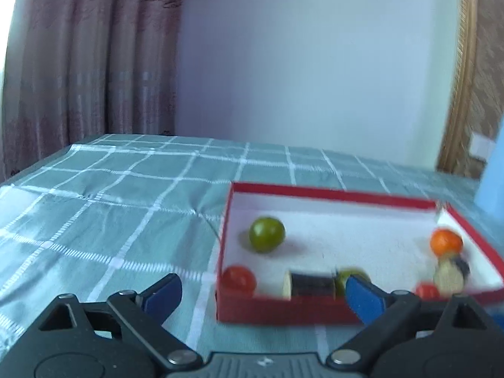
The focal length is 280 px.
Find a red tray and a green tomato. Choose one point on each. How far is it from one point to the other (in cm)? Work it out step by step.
Red tray: pixel (379, 233), depth ~ 32.4 cm
Green tomato: pixel (267, 231), depth ~ 25.7 cm
Gap in the image plane ~ 14.0 cm
Depth gap = 32.4 - 25.7 = 6.7 cm
Distance = sqrt(gap in the image plane**2 + depth gap**2) = sqrt(14.0**2 + 6.7**2) = 15.5 cm
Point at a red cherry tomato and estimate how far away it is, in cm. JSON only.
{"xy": [238, 279], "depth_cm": 20.0}
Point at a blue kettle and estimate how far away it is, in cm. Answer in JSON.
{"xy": [501, 196], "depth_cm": 42.9}
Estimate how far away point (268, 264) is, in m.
0.253
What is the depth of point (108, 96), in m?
0.842
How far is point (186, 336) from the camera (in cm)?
17.1
